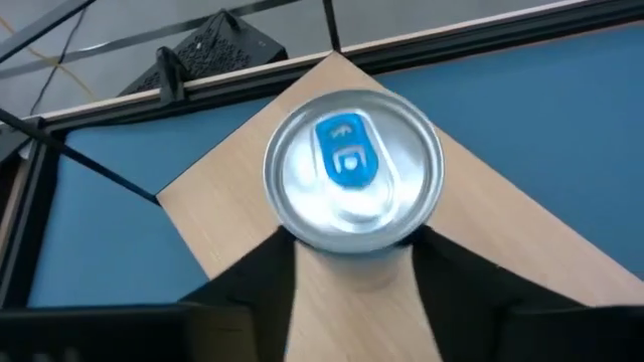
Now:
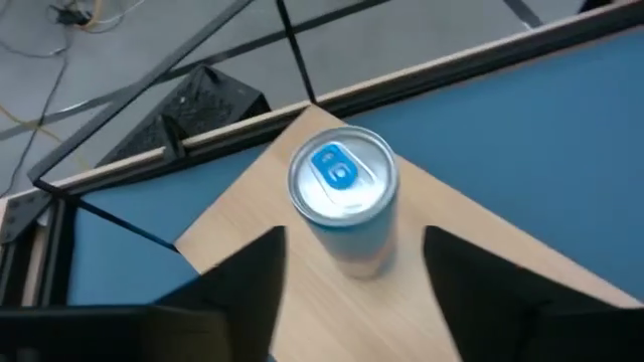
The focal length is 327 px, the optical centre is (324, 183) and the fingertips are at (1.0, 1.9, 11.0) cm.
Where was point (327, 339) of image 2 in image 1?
[320, 332]
